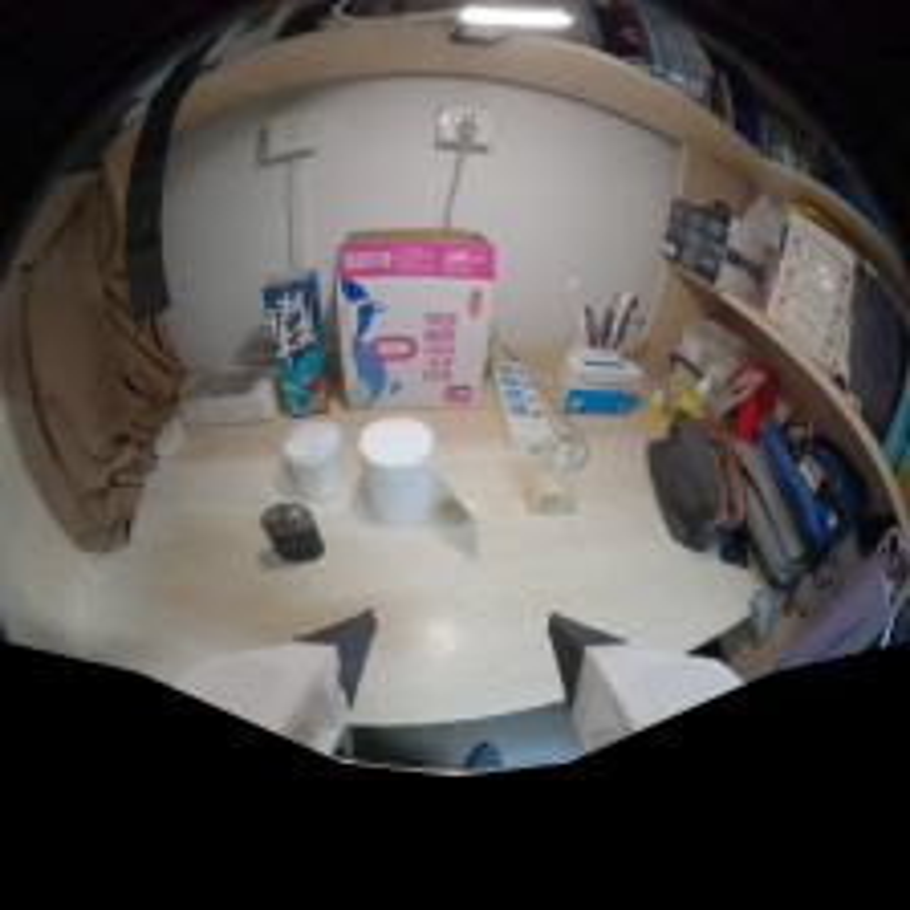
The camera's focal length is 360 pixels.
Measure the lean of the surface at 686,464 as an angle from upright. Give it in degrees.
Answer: 11°
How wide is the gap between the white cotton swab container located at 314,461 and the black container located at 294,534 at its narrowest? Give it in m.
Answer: 0.07 m
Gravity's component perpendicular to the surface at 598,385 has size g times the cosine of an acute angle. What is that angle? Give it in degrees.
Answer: 90°
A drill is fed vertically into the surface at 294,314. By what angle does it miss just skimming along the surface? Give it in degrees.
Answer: 0°
